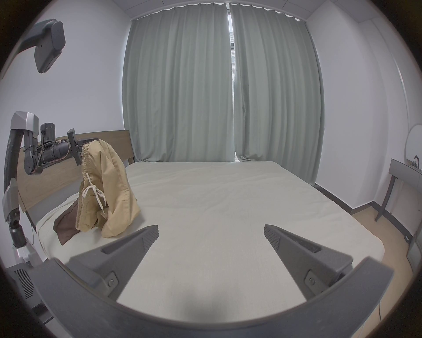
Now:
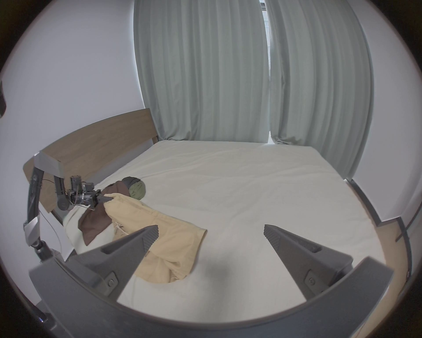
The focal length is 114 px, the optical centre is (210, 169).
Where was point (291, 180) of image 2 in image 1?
[254, 183]
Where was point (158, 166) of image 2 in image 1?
[136, 180]
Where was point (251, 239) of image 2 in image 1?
[224, 223]
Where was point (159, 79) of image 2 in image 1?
[141, 105]
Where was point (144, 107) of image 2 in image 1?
[124, 129]
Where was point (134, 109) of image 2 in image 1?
[115, 129]
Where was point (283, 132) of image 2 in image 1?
[246, 151]
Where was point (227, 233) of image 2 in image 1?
[202, 220]
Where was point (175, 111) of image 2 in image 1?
[152, 135]
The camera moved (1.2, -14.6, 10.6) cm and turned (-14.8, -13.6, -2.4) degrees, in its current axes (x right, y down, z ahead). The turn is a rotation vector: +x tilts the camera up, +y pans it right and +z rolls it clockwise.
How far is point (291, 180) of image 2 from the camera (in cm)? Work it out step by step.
In image 1: (254, 183)
Lens distortion: too large to triangulate
Estimated depth ≈ 61.0 cm
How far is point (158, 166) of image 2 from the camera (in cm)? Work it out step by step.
In image 1: (136, 180)
Lens distortion: too large to triangulate
Estimated depth ≈ 88.9 cm
